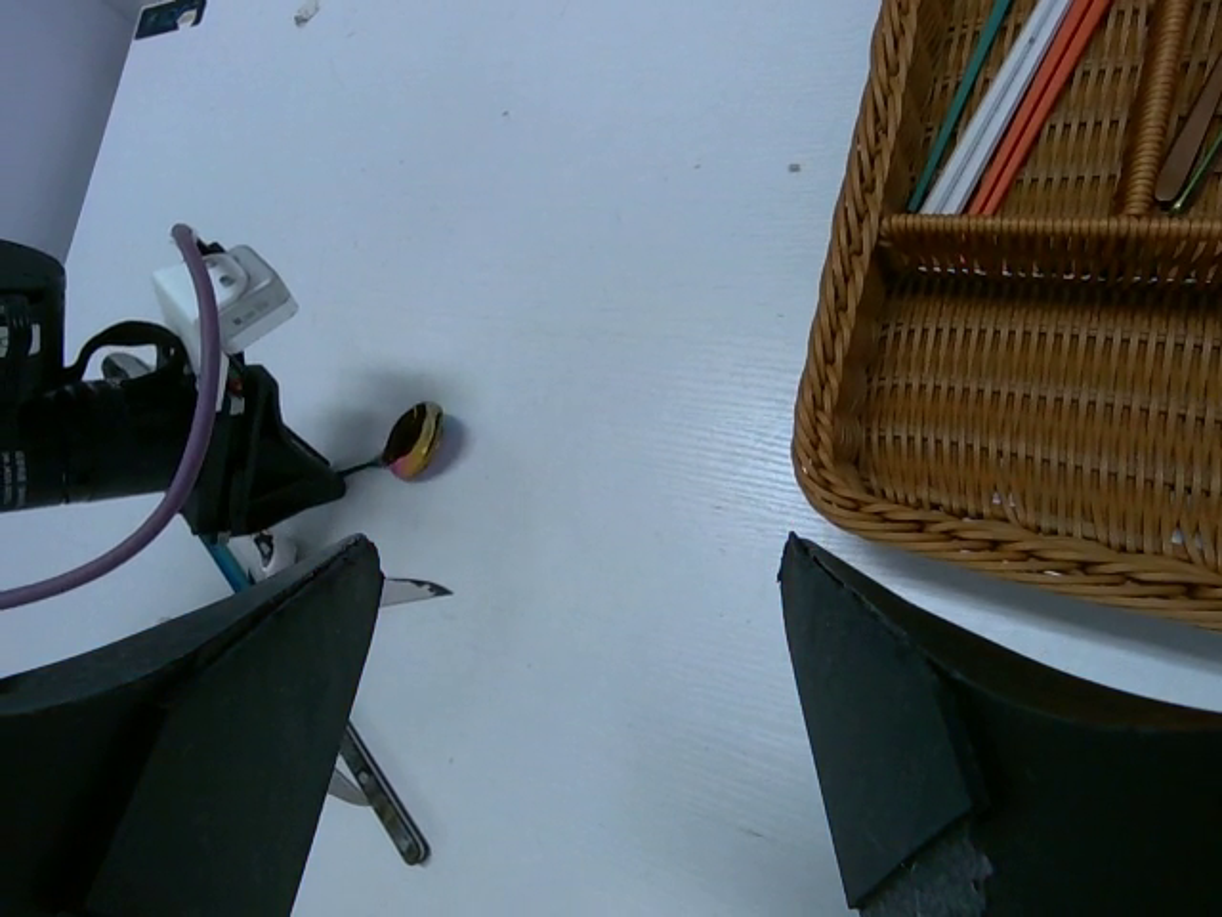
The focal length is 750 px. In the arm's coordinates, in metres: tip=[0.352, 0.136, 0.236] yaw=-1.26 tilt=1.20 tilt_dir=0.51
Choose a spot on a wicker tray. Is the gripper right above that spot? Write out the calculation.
Wicker tray: pixel (1012, 392)
Going straight down, the gripper lands at: (818, 622)
Offset right in the image ≈ 0.090 m
Offset up in the image ≈ 0.093 m
Image right, in the arm's axes = (cos(yaw), sin(yaw)) = (cos(-1.26), sin(-1.26)) = (0.306, -0.952)
Image up, in the arm's axes = (-sin(yaw), cos(yaw)) = (0.952, 0.306)
Move = offset right * image right + offset up * image up = 0.090 * (0.306, -0.952) + 0.093 * (0.952, 0.306) = (0.116, -0.057) m
Goal = tip + move = (0.352, 0.136) + (0.116, -0.057) = (0.468, 0.079) m
Length of the move = sqrt(0.116^2 + (-0.057)^2) = 0.129 m
Lined up (within 0.02 m)? 0.129 >= 0.02, so no
